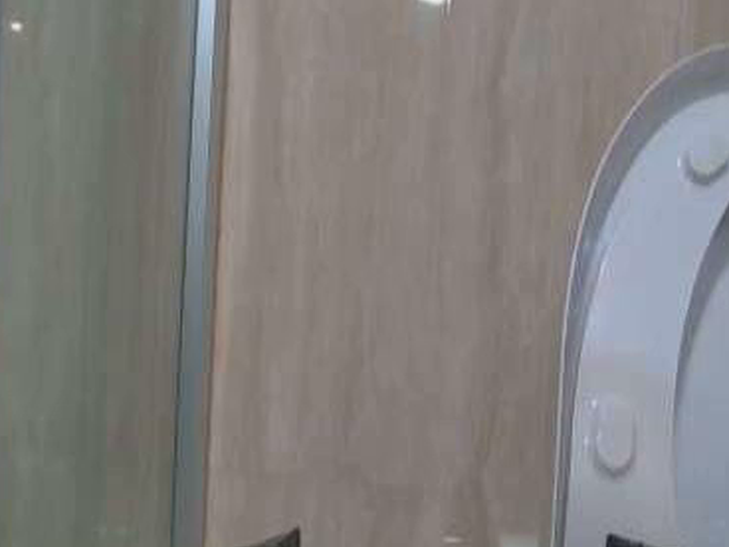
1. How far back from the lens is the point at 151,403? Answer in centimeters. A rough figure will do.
Close to 75cm.
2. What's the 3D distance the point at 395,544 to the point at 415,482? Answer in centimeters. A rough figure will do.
6cm or so.
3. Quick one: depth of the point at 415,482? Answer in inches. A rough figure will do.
It's about 31in away.
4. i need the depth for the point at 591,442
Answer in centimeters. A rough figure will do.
Roughly 46cm from the viewpoint.
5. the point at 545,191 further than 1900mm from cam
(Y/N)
N
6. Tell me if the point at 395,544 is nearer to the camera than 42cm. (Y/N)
N
